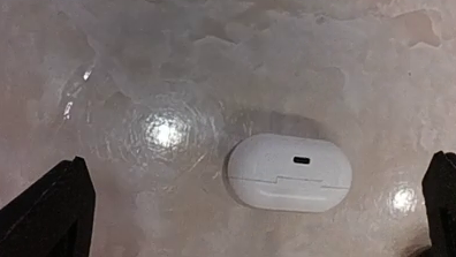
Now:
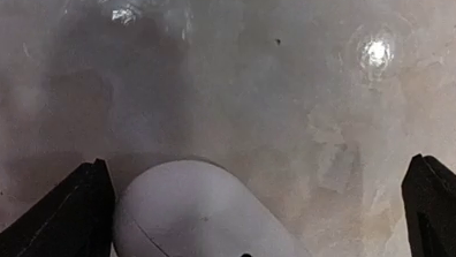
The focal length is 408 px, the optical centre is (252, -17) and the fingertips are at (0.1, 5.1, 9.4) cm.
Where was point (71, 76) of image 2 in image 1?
[329, 68]
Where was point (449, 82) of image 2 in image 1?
out of view
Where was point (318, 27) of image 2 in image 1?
[425, 72]
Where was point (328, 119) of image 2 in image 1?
[426, 114]
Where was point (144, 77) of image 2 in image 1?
[357, 75]
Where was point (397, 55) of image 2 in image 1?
out of view
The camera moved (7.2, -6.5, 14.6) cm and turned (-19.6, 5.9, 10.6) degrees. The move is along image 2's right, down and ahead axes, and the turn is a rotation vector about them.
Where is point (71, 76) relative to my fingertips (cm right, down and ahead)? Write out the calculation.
Same point in image 1: (329, 68)
Lens distortion: too large to triangulate
Estimated depth ≈ 10.3 cm
Right of the camera ≈ -5.0 cm
Down from the camera ≈ 2.6 cm
Offset = (right, down, depth) - fingertips = (-5.0, 2.6, 10.3) - (0.1, 5.1, 9.4) = (-5.1, -2.5, 0.9) cm
Between the fingers? no
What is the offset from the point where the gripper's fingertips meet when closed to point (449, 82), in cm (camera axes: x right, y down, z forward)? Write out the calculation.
Same point in image 1: out of view, so can't triangulate
Estimated depth ≈ 14.2 cm
Right of the camera ≈ 7.6 cm
Down from the camera ≈ 3.8 cm
Offset = (right, down, depth) - fingertips = (7.6, 3.8, 14.2) - (0.1, 5.1, 9.4) = (7.5, -1.3, 4.8) cm
Between the fingers? no
